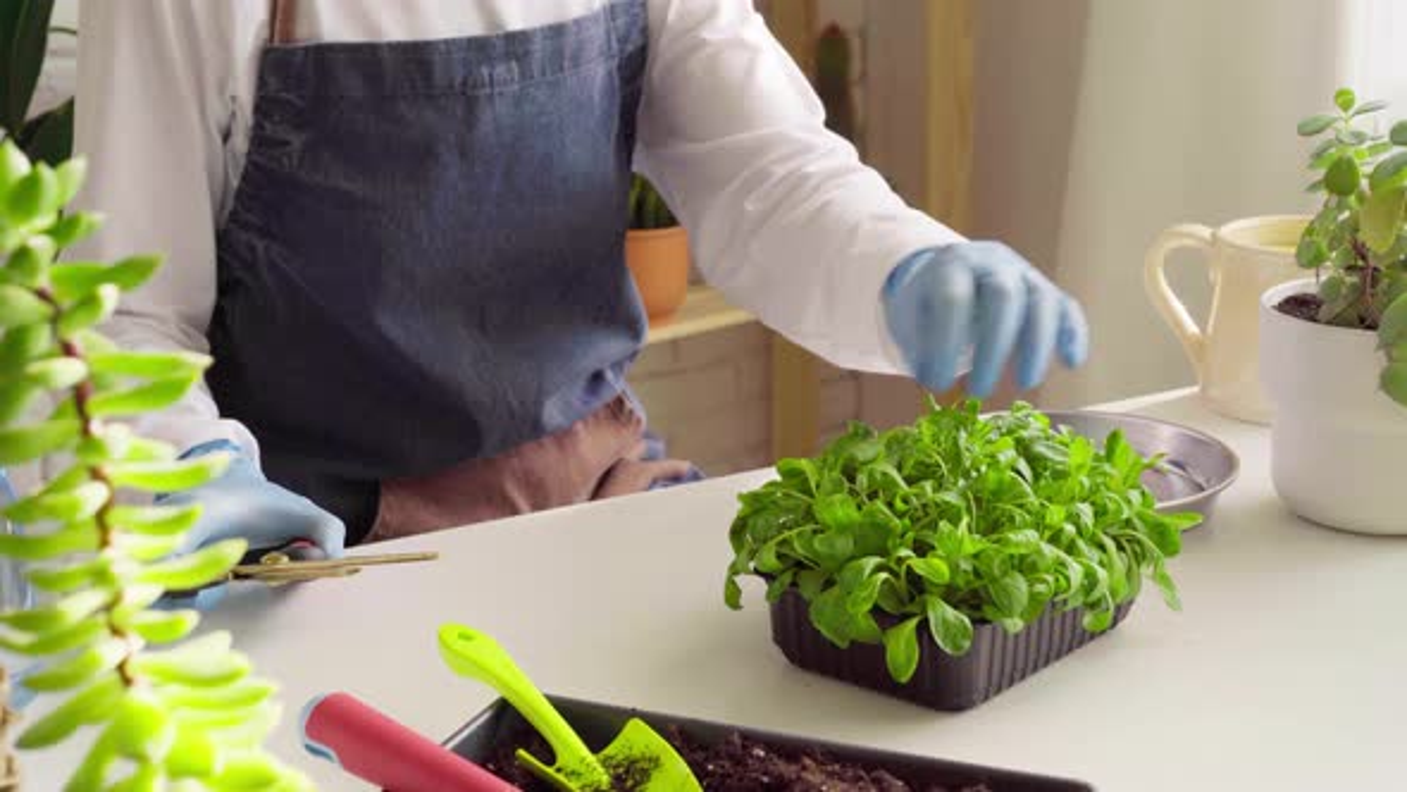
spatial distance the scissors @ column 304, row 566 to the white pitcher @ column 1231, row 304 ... 0.61 metres
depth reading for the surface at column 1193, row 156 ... 2.45 metres
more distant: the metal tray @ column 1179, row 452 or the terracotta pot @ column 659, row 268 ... The terracotta pot
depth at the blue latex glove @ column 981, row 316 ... 1.49 metres
